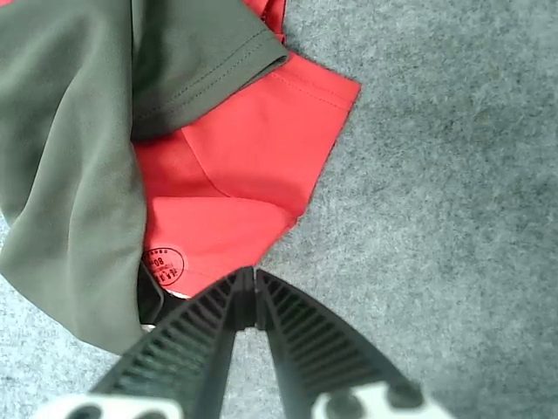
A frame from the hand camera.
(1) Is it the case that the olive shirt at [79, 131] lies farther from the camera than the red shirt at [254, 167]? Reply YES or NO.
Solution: NO.
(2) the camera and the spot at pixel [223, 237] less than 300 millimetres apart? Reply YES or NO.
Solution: YES.
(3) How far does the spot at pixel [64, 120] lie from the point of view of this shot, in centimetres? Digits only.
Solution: 20.1
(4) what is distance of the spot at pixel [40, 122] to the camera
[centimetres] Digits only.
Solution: 21.7
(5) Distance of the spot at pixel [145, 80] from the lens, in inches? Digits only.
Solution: 8.4
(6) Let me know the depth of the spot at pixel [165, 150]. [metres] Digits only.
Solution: 0.224
